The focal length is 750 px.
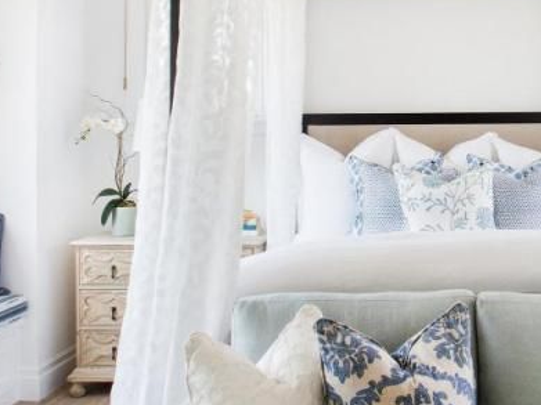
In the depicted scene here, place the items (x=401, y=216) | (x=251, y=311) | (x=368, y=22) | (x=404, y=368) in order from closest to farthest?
1. (x=404, y=368)
2. (x=251, y=311)
3. (x=401, y=216)
4. (x=368, y=22)

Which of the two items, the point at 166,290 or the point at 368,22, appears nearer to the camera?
the point at 166,290

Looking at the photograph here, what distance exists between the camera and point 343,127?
158 inches

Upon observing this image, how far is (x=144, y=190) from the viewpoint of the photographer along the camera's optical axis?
226cm

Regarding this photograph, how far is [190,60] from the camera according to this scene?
7.03 ft

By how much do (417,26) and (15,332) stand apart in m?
2.47

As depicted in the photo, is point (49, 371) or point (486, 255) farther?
point (49, 371)

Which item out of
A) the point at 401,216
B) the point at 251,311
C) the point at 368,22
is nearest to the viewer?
the point at 251,311

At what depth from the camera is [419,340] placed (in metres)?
1.85

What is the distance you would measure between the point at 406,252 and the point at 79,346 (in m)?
2.22

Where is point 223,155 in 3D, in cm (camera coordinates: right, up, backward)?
(-12, 13, -215)

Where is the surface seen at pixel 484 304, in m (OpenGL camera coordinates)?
(0.57, -0.27, -1.98)

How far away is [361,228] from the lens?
337 centimetres

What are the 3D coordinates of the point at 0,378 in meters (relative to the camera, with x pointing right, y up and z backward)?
(-1.17, -0.77, -3.88)

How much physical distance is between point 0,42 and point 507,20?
8.37 feet

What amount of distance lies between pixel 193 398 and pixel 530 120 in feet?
8.47

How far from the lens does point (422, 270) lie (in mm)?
2210

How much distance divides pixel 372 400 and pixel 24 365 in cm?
268

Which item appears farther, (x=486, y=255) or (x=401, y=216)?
(x=401, y=216)

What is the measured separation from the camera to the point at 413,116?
386cm

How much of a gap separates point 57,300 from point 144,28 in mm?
1473

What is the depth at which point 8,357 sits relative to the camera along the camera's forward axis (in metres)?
3.94
